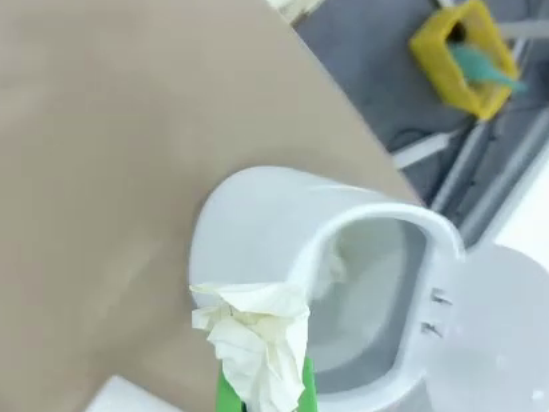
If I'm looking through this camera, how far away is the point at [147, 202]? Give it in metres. That's 0.325 metres.
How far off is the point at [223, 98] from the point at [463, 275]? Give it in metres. Around 0.198 metres.
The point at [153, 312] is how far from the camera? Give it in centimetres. It's roughly 34.3 centimetres from the lens.
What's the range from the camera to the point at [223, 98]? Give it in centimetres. 33.4 centimetres, roughly.
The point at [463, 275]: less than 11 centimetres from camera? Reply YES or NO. NO
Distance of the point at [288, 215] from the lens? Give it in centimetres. Its depth is about 25.6 centimetres.
